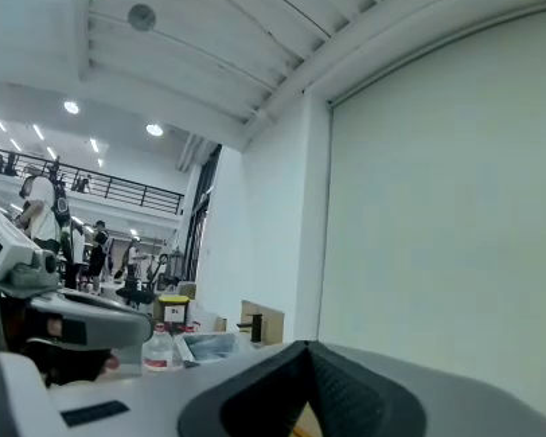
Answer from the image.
From the look of it, the surface at (303, 283) is 110 cm from the camera.
Measured in 3D, the distance from the surface at (229, 264) to the surface at (182, 311) is 110 cm.
Checking the surface at (182, 311) against the surface at (413, 318), the one with less depth is the surface at (413, 318).
In this photo, of the surface at (253, 201) and the surface at (354, 192), the more distant one is the surface at (253, 201).
The distance from the surface at (330, 209) to the surface at (413, 318) is 80 cm.
